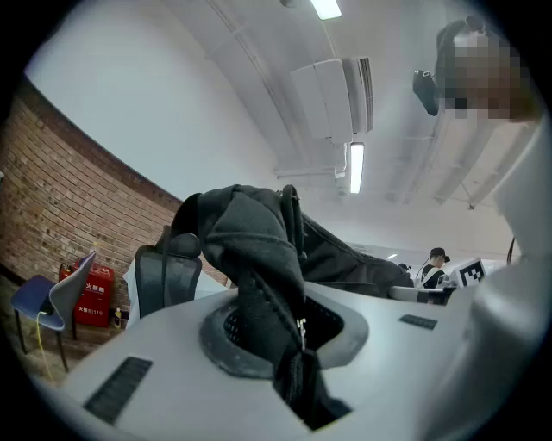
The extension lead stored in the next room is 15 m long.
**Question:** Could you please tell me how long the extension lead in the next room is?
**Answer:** 15 m

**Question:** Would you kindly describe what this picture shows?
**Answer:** A fisheye view of a room shows a black fabric item with straps or folds draped over a pale grey surface, with chairs, a curved brick wall, a red box and a person in a dark cap in the background.

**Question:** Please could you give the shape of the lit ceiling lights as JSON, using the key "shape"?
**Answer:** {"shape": "rectangular"}

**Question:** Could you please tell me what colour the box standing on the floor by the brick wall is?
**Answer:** Red

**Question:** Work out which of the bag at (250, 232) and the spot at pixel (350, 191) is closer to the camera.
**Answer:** the bag at (250, 232)

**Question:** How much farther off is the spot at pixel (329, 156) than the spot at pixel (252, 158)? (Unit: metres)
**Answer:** 0.30 m

